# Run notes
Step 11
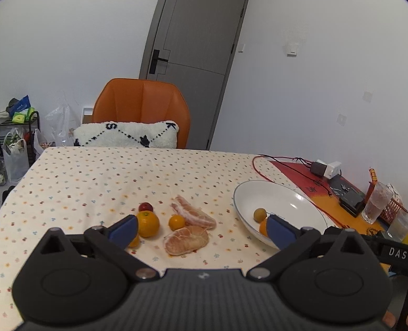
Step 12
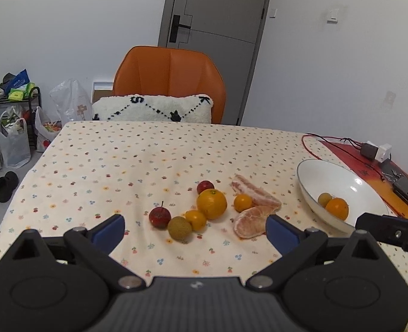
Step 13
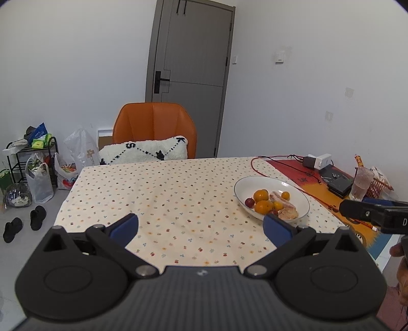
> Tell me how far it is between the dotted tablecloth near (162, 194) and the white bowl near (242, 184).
Close to 0.219m.
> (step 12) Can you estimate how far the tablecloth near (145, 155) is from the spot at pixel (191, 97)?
My estimate is 0.584m.
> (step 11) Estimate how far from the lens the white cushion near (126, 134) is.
About 0.776m from the camera.
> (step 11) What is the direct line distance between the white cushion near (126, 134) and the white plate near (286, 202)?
It comes to 0.671m.
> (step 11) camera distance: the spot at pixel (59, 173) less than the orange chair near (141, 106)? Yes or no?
yes
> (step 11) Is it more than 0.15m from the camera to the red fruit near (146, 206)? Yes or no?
yes
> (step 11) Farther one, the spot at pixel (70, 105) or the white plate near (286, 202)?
The spot at pixel (70, 105) is the more distant one.
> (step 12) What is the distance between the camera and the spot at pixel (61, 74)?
The camera is 1.473m from the spot at pixel (61, 74).
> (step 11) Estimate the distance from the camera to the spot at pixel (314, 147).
Estimated at 1.004m.
